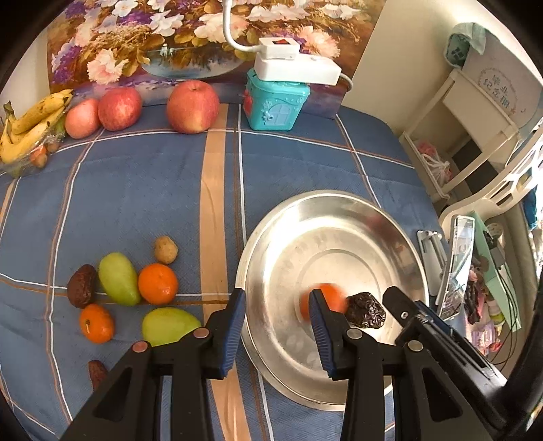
The camera's distance to the spot at (371, 372) comes out to 2.1 inches.
The distance between the lens and the spot at (125, 145) is 8.4 inches.
The depth offset of the spot at (407, 227) relative to the spot at (314, 376) is 4.7 inches.
Looking through the camera, the spot at (282, 353) is about 6.7 inches away.
From the spot at (449, 274) to the spot at (371, 372) it is 10.7 inches.
The spot at (284, 151) is at a depth of 10.7 inches.
